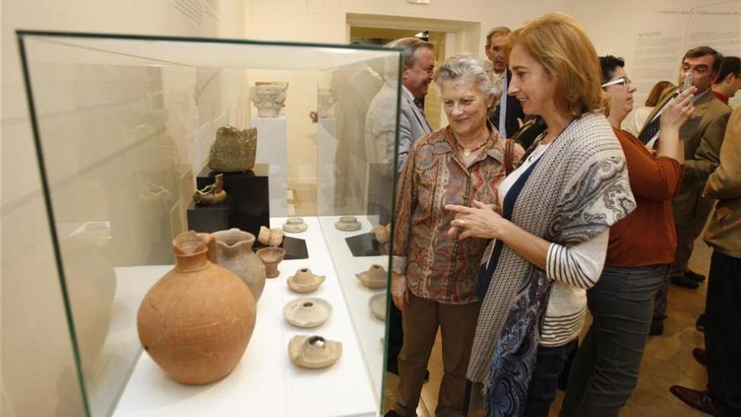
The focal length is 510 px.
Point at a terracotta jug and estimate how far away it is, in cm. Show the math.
Location: (196, 314)
Edge pixels: (194, 383), (198, 233)
Span in the image = sqrt((198 - 194)**2 + (383 - 233)**2) = 150 px
Actual span ~ 31.8 cm
Depth = focal length * actual span / span in the image = 510 * 31.8 / 150 = 108.1 cm
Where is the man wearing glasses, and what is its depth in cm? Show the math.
Location: (696, 165)
Edge pixels: (661, 332), (706, 46)
Span in the image = sqrt((706 - 661)**2 + (332 - 46)**2) = 290 px
Actual span ~ 154.0 cm
Depth = focal length * actual span / span in the image = 510 * 154.0 / 290 = 270.8 cm
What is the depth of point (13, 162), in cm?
98.4
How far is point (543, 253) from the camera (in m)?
1.379
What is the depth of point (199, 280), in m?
1.089
